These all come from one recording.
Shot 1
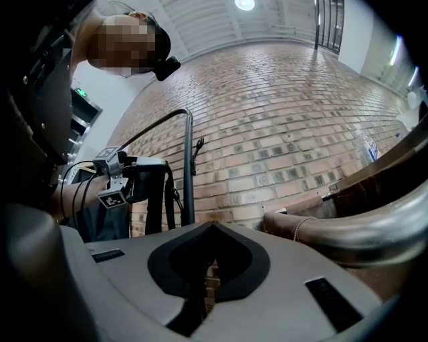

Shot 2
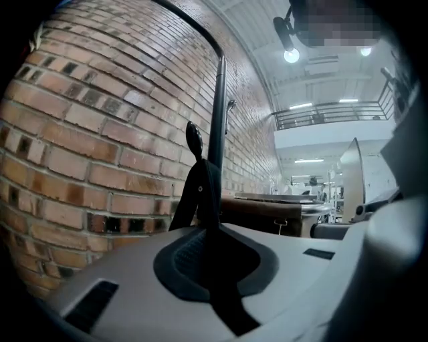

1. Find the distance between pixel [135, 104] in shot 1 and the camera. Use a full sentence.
Pixel [135, 104] in shot 1 appears at a camera distance of 1975 millimetres.
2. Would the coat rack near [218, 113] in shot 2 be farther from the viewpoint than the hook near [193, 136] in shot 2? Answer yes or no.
yes
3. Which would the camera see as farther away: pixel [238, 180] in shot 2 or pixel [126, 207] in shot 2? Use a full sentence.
Of the pair pixel [238, 180] in shot 2 and pixel [126, 207] in shot 2, the one farther out is pixel [238, 180] in shot 2.
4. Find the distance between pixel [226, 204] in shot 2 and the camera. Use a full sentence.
The camera is separated from pixel [226, 204] in shot 2 by 318 millimetres.
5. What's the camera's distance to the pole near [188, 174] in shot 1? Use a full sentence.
The z-distance from the camera to the pole near [188, 174] in shot 1 is 260 millimetres.
